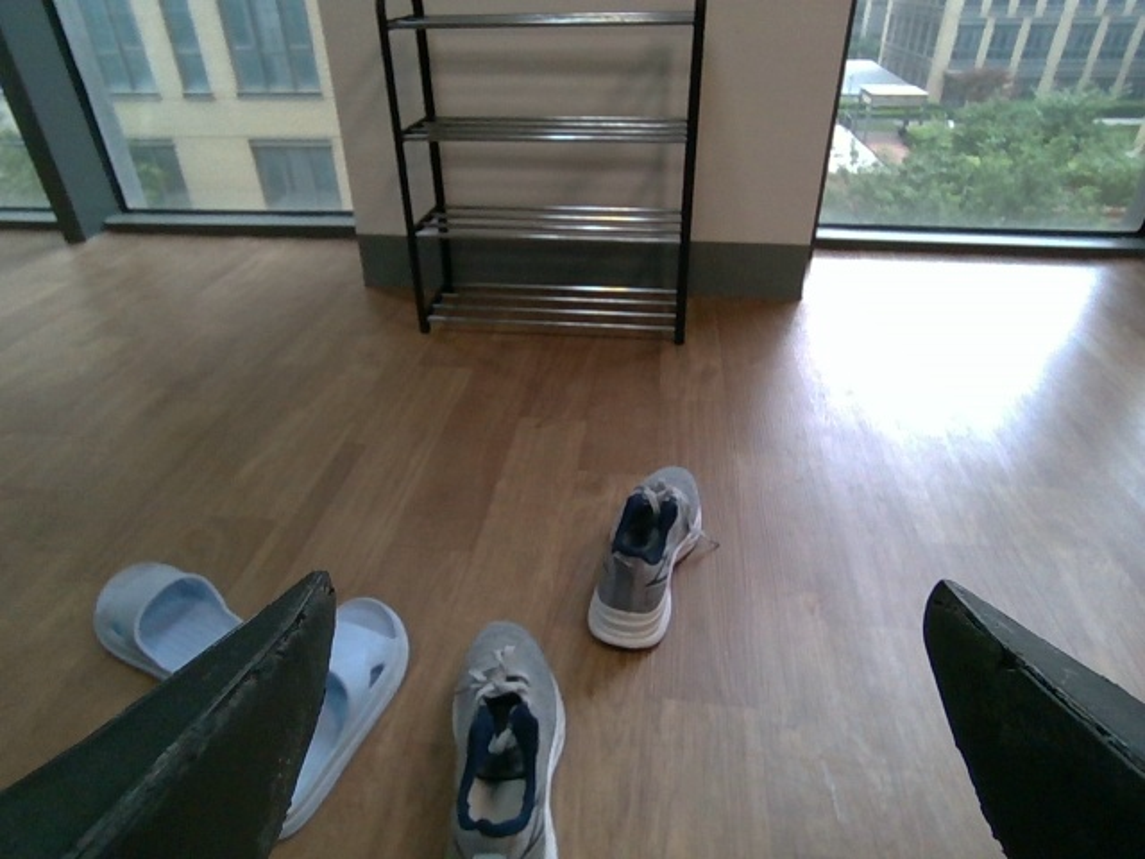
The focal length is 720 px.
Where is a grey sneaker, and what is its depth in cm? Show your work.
Pixel: (657, 532)
Endpoints: (612, 543), (673, 565)
Apparent span = √((673 − 612)² + (565 − 543)²) = 65 px
True span ≈ 6.7 cm
Depth = focal length × true span ÷ apparent span = 720 × 6.7 ÷ 65 = 74.2 cm
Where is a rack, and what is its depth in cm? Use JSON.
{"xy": [614, 305], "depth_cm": 148.7}
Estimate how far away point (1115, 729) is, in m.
0.07
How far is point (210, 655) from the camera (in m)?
0.08
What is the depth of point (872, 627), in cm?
75.7
